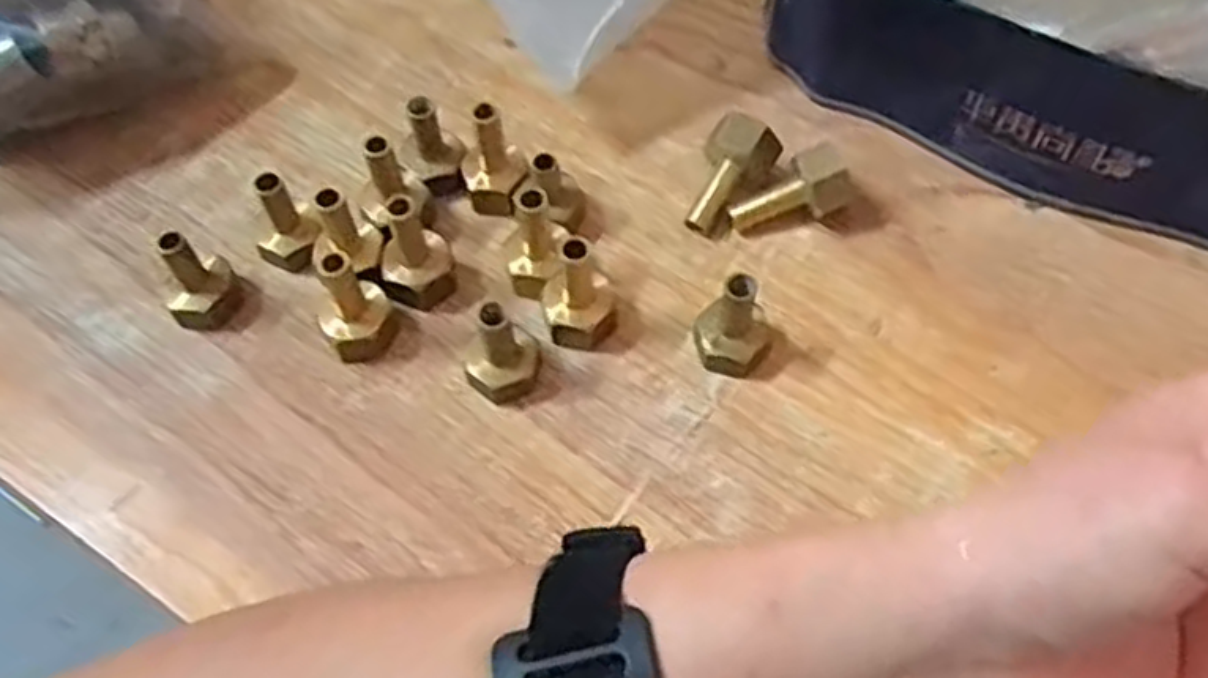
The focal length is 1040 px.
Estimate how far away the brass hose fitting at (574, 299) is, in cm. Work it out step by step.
Endpoints: (577, 236), (577, 349)
Real span ≈ 3.6 cm
Span in pixels = 349 − 236 = 113 px
Distance from the camera = focal length × real span / span in pixels = 1040 × 3.6 / 113 = 33.1 cm
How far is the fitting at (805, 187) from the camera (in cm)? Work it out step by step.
Endpoints: (730, 223), (847, 167)
Real span ≈ 4.5 cm
Span in pixels = √((847 − 730)² + (223 − 167)²) = 130 px
Distance from the camera = focal length × real span / span in pixels = 1040 × 4.5 / 130 = 36.0 cm
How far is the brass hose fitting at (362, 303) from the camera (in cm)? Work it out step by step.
Endpoints: (316, 263), (382, 354)
Real span ≈ 3.6 cm
Span in pixels = √((382 − 316)² + (354 − 263)²) = 112 px
Distance from the camera = focal length × real span / span in pixels = 1040 × 3.6 / 112 = 33.4 cm
